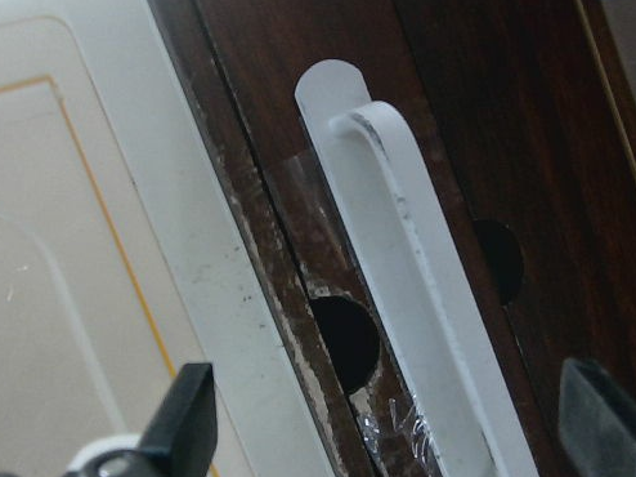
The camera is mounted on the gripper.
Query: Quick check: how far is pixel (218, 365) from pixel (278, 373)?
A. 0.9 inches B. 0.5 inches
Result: A
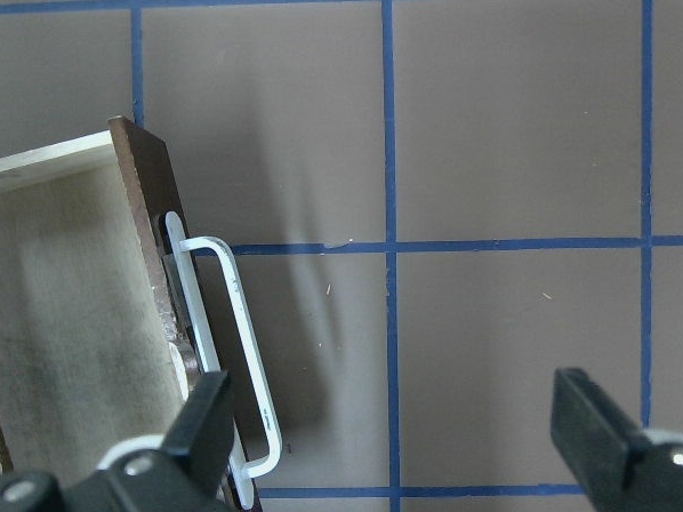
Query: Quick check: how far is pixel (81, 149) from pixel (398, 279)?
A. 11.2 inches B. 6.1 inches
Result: A
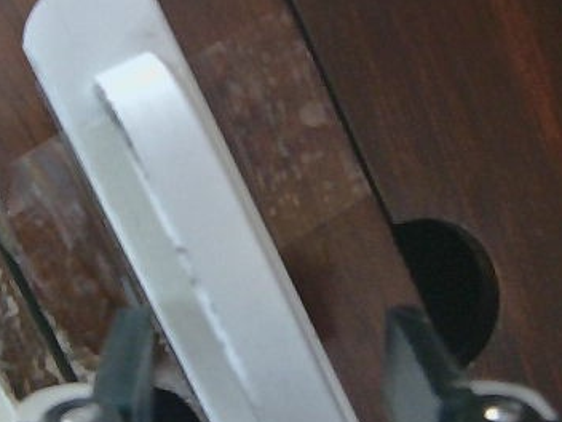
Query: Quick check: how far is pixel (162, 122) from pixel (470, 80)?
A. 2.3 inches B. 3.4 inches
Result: B
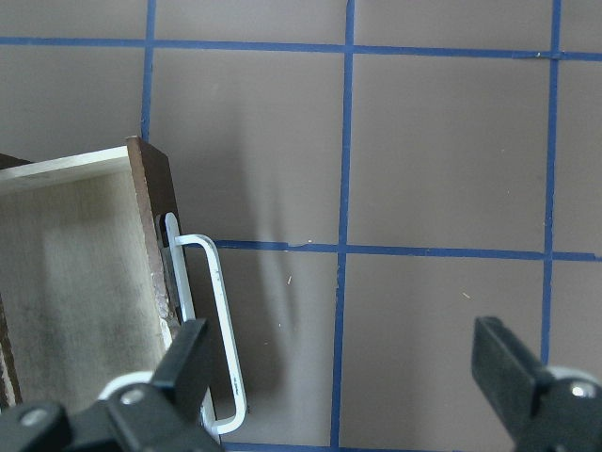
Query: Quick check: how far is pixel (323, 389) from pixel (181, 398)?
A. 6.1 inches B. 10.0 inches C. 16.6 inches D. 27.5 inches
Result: C
